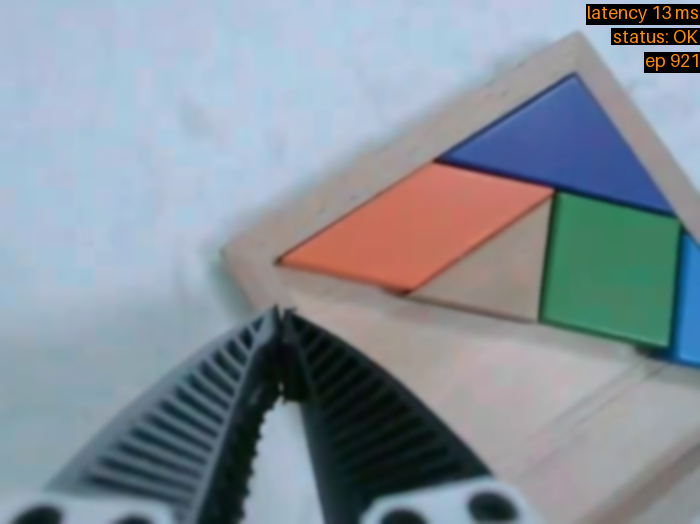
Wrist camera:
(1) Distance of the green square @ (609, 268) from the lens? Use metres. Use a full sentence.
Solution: Along the camera's viewing axis, the green square @ (609, 268) is 0.146 m out.
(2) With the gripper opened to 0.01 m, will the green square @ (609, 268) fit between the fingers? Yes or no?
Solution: no
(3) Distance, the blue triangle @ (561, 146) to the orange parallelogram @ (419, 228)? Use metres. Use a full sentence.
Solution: A straight line from the blue triangle @ (561, 146) to the orange parallelogram @ (419, 228) would be 0.046 m long.
